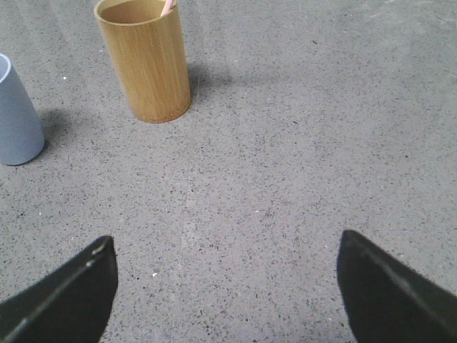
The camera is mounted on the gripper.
Distance from the claw tips to the cup at <21, 130> is estimated at 34.0 centimeters.
Along the gripper's own axes, the bamboo holder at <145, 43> is offset from the fingertips by 8.5 centimeters left, 5.9 centimeters up and 26.8 centimeters forward.
